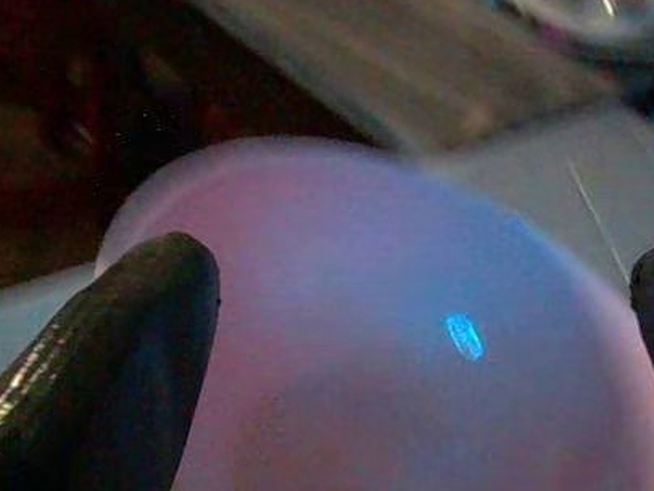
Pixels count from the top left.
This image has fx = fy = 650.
Give me the range from the camera to the spot at pixel (145, 424). Answer in cm. -> 7.6
From the camera, how far is the pink bowl at (421, 414) in cm? -> 19.3
How far does the camera sit from the spot at pixel (384, 420) in cm? -> 19.1
Please tell me the depth of the spot at pixel (598, 2) as seen from the camera. Answer in cm. -> 64.6
Of the spot at pixel (360, 136) and the spot at pixel (73, 89), which has the smaller depth? -> spot at pixel (360, 136)
